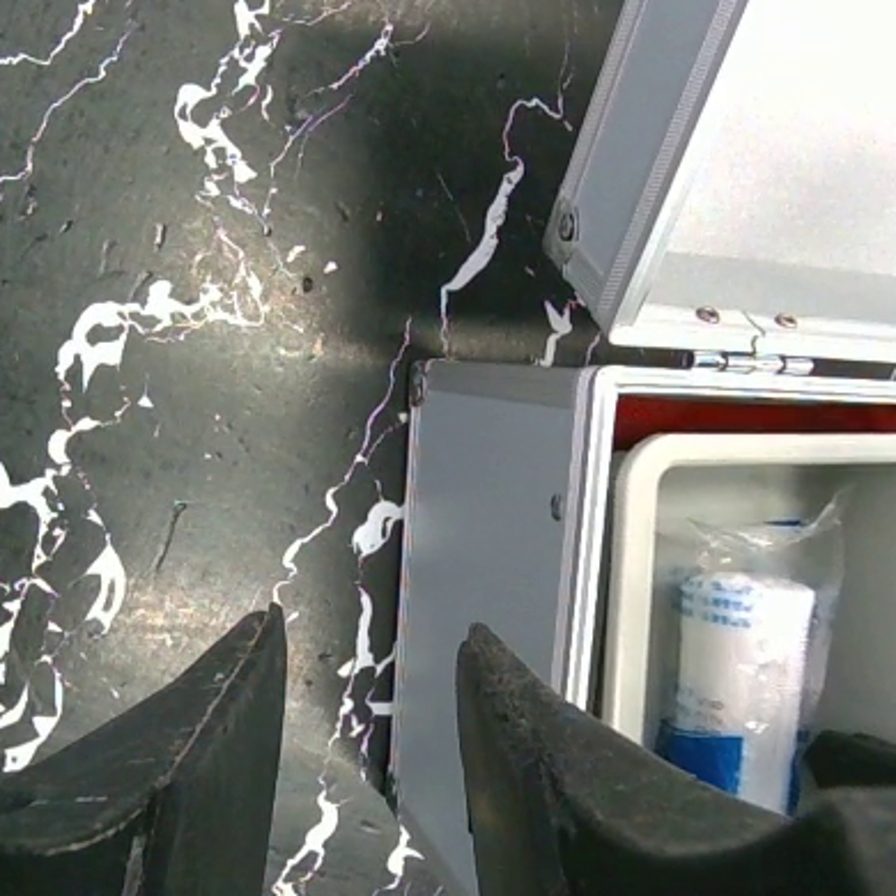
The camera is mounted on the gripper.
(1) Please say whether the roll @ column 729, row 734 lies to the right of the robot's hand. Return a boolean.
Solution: True
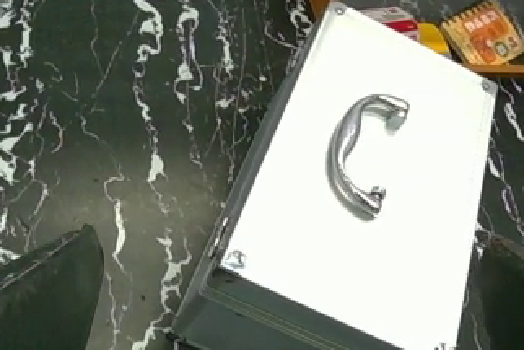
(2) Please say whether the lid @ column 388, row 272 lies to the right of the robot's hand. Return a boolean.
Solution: True
